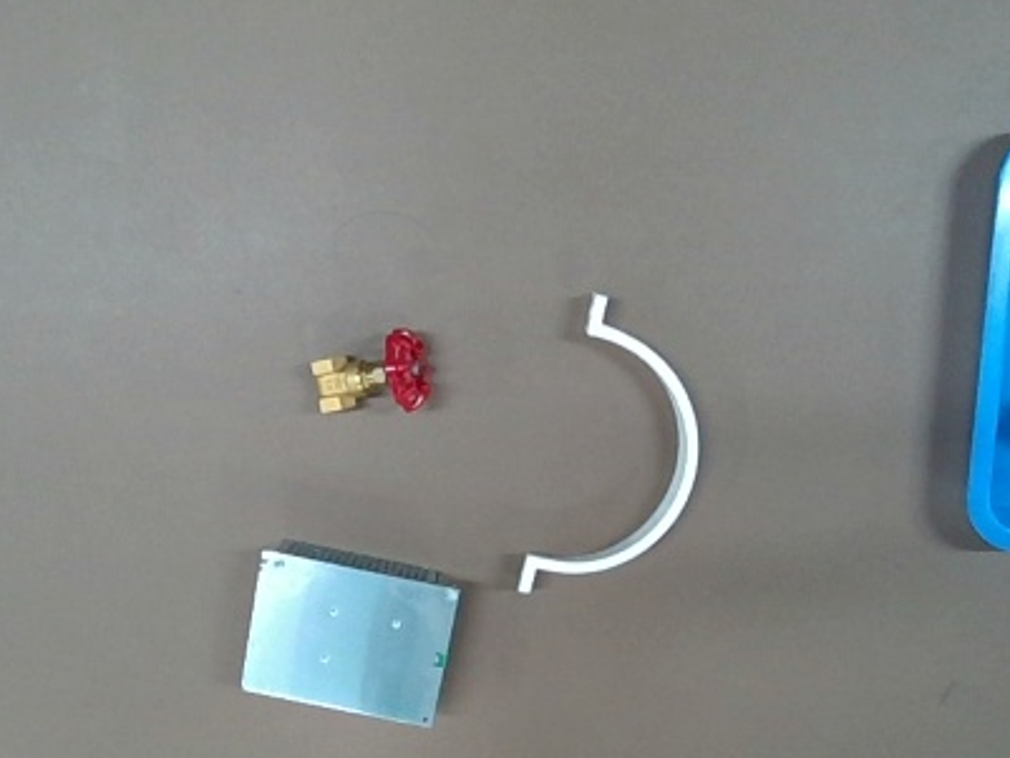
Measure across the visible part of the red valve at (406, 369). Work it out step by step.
Physical size ~ 5.1 cm
Edges: (399, 328), (413, 410)
Apparent size = sqrt((413 - 399)**2 + (410 - 328)**2) = 83 px
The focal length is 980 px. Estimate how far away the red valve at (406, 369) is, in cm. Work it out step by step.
Distance = focal length * physical size / apparent size = 980 * 5.1 / 83 = 60.2 cm
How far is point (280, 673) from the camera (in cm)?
64.5
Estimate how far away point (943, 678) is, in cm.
66.9
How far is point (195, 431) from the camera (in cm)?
65.5
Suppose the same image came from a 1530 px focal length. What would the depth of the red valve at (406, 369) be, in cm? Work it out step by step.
Distance = focal length * physical size / apparent size = 1530 * 5.1 / 83 = 94.0 cm
